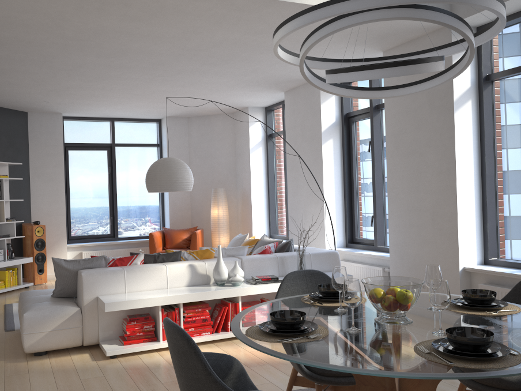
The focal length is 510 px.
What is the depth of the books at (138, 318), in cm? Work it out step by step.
Edges: (123, 319), (151, 316)
Real size ~ 25.8 cm
Size in pixels = sqrt((151 - 123)**2 + (319 - 316)**2) = 28 px
Depth = focal length * real size / size in pixels = 510 * 25.8 / 28 = 469.9 cm
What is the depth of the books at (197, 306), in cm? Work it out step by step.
Edges: (182, 308), (211, 307)
Real size ~ 27.3 cm
Size in pixels = sqrt((211 - 182)**2 + (308 - 307)**2) = 29 px
Depth = focal length * real size / size in pixels = 510 * 27.3 / 29 = 480.1 cm
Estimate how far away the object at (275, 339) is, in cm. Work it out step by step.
Edges: (245, 334), (327, 334)
Real size ~ 35.7 cm
Size in pixels = 327 - 245 = 82 px
Depth = focal length * real size / size in pixels = 510 * 35.7 / 82 = 222.0 cm
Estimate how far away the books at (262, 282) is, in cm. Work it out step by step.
Edges: (246, 282), (281, 281)
Real size ~ 35.5 cm
Size in pixels = sqrt((281 - 246)**2 + (282 - 281)**2) = 35 px
Depth = focal length * real size / size in pixels = 510 * 35.5 / 35 = 517.3 cm
